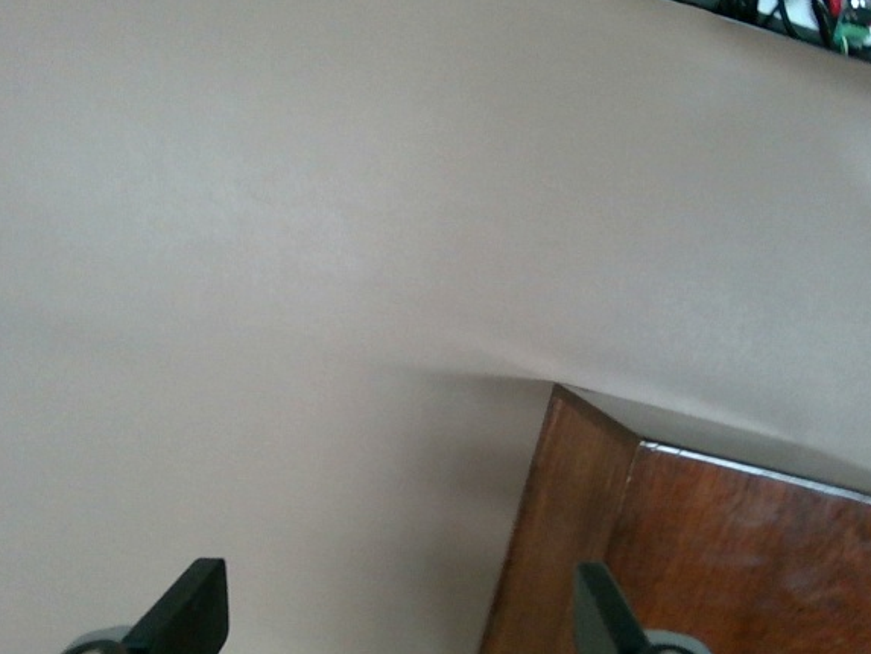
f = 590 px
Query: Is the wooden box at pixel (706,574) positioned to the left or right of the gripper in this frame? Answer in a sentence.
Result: To center on the wooden box at pixel (706,574), the arm must translate right.
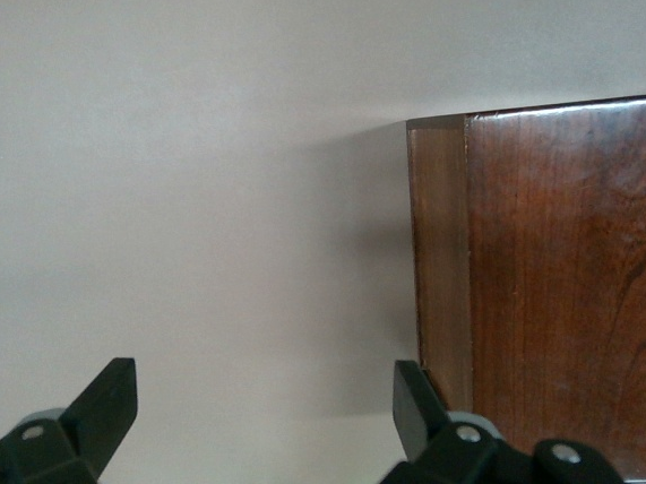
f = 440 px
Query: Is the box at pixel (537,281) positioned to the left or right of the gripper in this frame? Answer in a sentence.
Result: To center on the box at pixel (537,281), the arm must translate right.
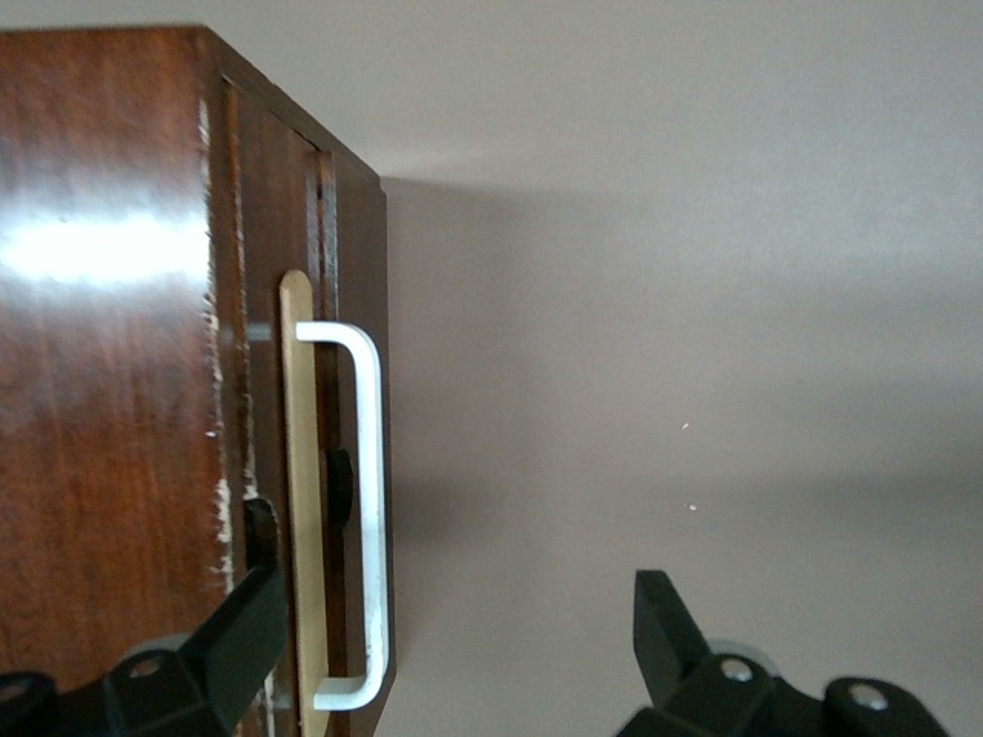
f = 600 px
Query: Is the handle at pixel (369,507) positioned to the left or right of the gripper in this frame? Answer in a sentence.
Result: To center on the handle at pixel (369,507), the arm must translate left.
